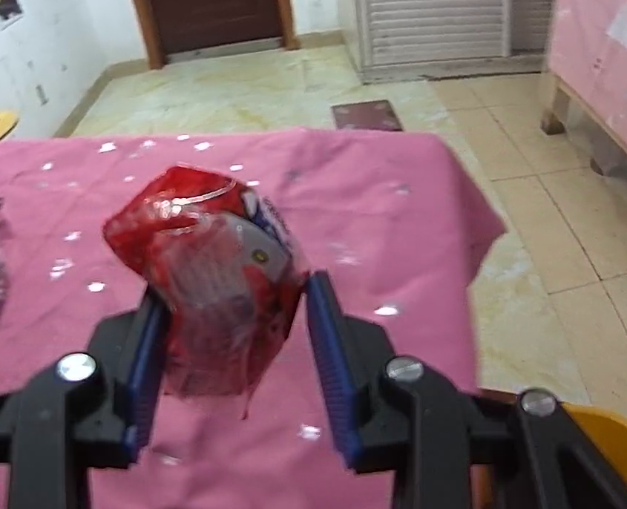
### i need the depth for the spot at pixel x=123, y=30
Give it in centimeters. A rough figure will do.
about 230 cm

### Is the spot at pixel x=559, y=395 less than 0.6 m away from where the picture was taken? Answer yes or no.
no

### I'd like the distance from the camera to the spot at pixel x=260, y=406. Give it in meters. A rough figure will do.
about 0.20 m

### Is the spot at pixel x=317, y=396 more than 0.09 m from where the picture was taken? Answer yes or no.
yes

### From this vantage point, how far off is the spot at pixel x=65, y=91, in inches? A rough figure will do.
about 77 in

